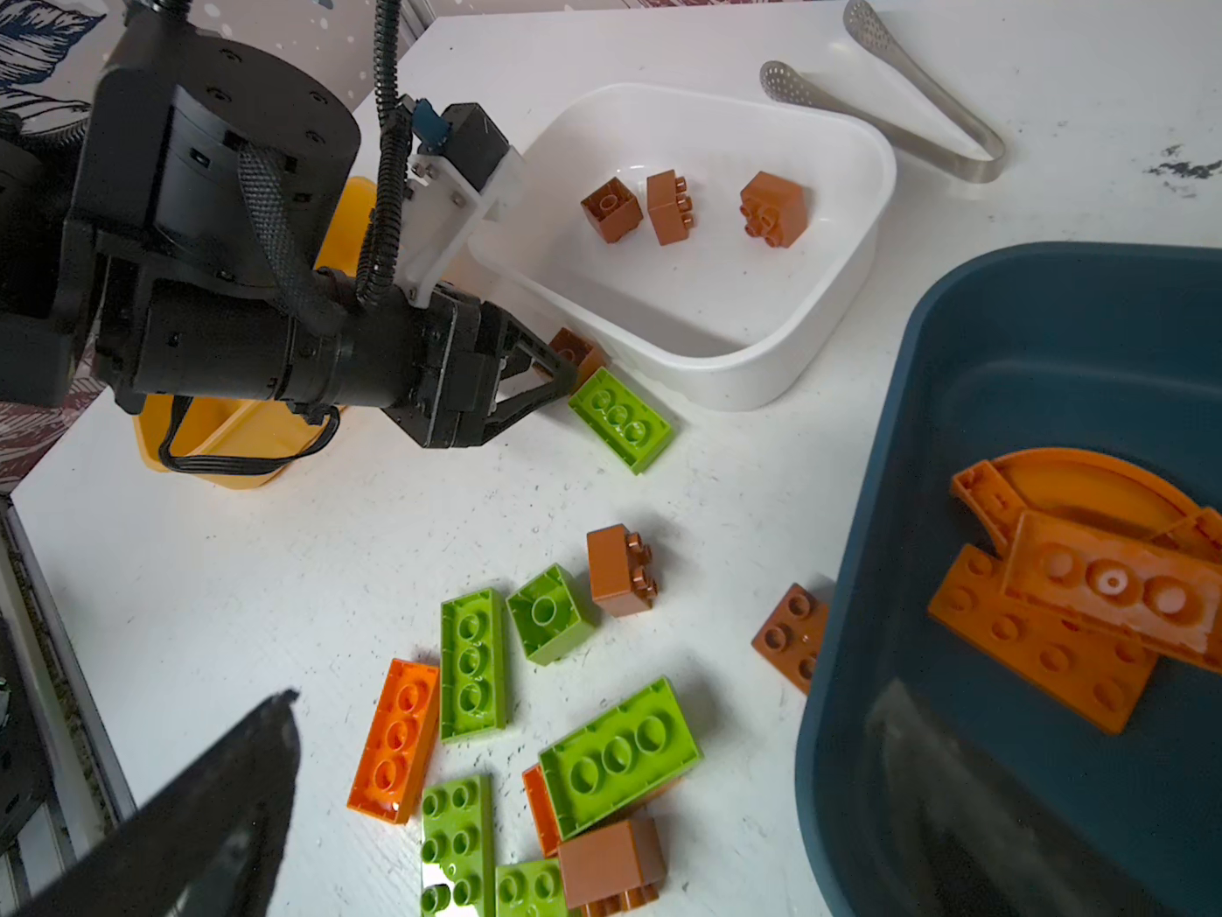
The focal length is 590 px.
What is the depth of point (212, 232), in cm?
18.8
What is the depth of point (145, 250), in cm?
19.0
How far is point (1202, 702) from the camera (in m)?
0.202
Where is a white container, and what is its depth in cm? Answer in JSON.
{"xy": [715, 313], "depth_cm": 36.2}
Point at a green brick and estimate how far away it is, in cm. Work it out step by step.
Position in the image: (633, 747)
Edges: (551, 801), (684, 718)
Size in the image = √((684 - 551)² + (801 - 718)²) = 157 px
Physical size ≈ 6.4 cm
Depth = focal length · physical size / size in the image = 590 · 6.4 / 157 = 24.1 cm
